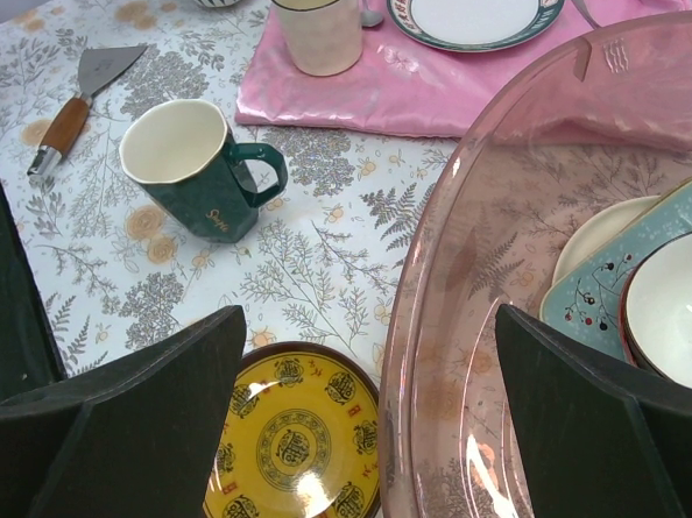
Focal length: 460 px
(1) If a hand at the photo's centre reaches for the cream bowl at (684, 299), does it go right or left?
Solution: Right
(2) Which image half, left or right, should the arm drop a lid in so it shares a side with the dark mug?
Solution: Left
